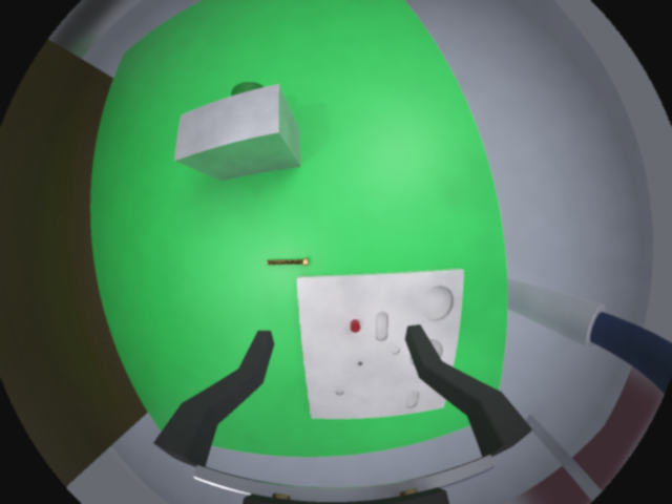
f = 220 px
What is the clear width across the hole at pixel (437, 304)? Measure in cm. 4.0 cm.
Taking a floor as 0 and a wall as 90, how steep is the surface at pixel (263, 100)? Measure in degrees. 0°.
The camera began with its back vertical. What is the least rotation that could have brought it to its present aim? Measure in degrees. 86°.
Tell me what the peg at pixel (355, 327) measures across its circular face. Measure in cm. 1.0 cm.
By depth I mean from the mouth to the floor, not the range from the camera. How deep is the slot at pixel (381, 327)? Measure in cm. 0.8 cm.
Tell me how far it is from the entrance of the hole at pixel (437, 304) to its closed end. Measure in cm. 0.7 cm.
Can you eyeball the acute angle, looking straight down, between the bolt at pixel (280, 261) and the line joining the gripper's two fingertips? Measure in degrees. 0°.
